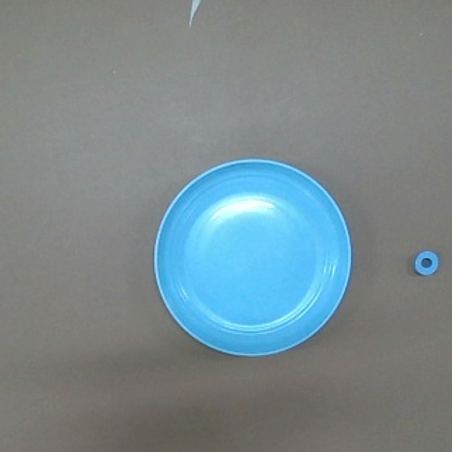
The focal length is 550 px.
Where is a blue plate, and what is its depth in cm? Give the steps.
Pixel: (251, 260)
Endpoints: (155, 258), (350, 258)
Apparent span = 350 − 155 = 195 px
Real span ≈ 19.6 cm
Depth = focal length × real span / apparent span = 550 × 19.6 / 195 = 55.3 cm
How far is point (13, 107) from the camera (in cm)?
54.7
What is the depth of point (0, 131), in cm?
55.1
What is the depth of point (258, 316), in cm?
57.3
